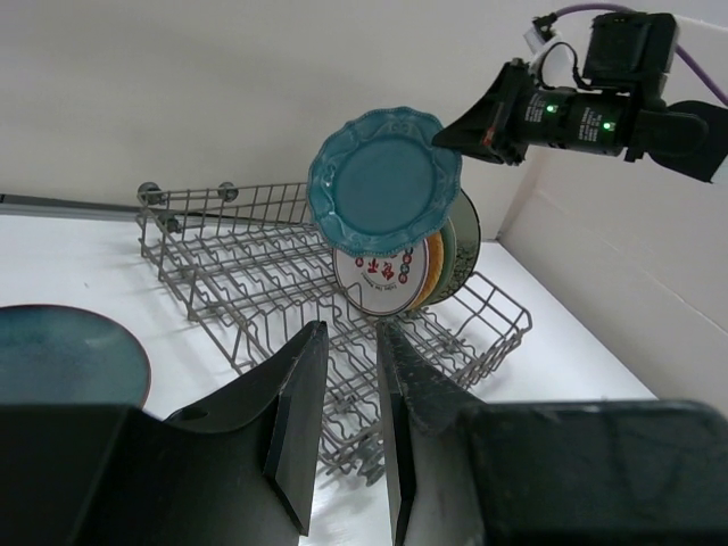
Operator: Does the spot at column 410, row 259 or the spot at column 633, row 518 sit farther from the camera?
Robot: The spot at column 410, row 259.
Operator: Of the spot at column 93, row 371 and the spot at column 276, row 222, is the latter farther from the camera? Write 1 for yes and 0 for no.
Robot: 1
Operator: how far is the spot at column 276, row 222 from the spot at column 431, row 178 in real life
Roughly is fine.
Robot: 36 centimetres.
Operator: What's the camera depth reading for the spot at column 393, row 223? Roughly is fine.
Robot: 54 centimetres.
Operator: What is the distance between the camera and the spot at column 431, row 178? Roughly is fine.
Robot: 54 centimetres.
